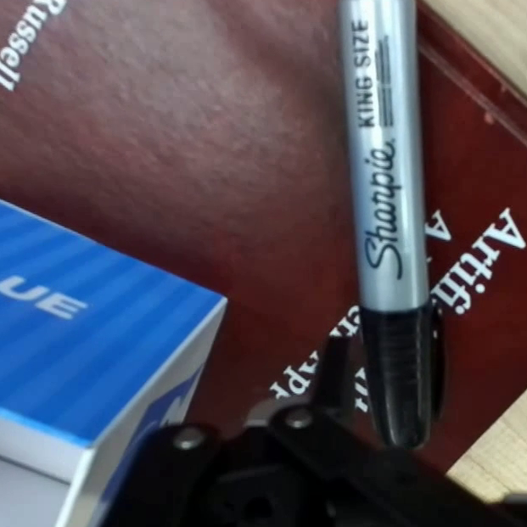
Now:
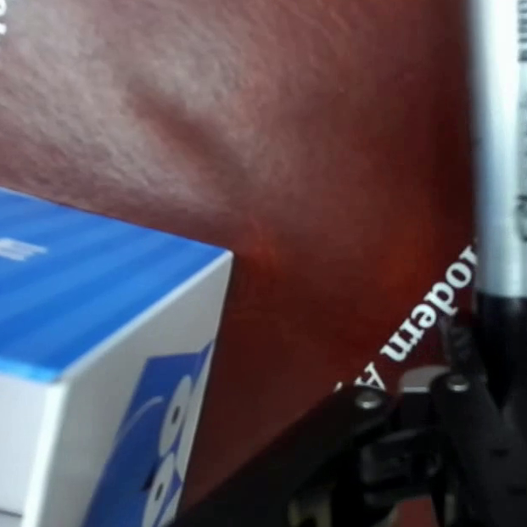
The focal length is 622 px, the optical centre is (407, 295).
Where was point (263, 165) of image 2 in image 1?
[225, 190]
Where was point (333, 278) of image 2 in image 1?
[284, 282]
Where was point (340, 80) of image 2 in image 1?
[287, 122]
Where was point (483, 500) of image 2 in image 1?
on the gripper
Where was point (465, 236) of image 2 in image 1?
hidden
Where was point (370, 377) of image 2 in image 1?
[314, 362]
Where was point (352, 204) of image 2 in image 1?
[298, 223]
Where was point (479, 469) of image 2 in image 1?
on the gripper
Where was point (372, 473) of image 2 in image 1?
on the gripper
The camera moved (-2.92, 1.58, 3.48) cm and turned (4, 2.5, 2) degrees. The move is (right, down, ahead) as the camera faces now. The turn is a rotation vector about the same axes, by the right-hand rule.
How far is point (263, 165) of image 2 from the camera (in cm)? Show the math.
Same point in image 1: (225, 190)
Lens distortion: small
Without the rotation = (225, 190) rotated by (-4, -2.5, -2) degrees = (194, 240)
Disparity in y = 240 - 165 = 75 px
Pixels from centre = 240 - 295 = -55 px
Depth = (focal length × move down - pixels from centre × move ahead) / disparity = (622 × 1.58 - (-55) × 3.48) / 75 = (982.76 - (-191.4)) / 75 = 1174.16 / 75 = 15.7 cm
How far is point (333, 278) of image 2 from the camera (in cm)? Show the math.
Same point in image 1: (284, 282)
Lens distortion: small
Without the rotation = (284, 282) rotated by (-4, -2.5, -2) degrees = (256, 330)
Disparity in x = 256 - 333 = -77 px
Pixels from centre = 256 - 407 = -151 px
Depth = (focal length × move right - pixels from centre × move ahead) / disparity = (622 × (-2.92) - (-151) × 3.48) / (-77) = (-1816.24 - (-525.48)) / (-77) = -1290.76 / (-77) = 16.8 cm
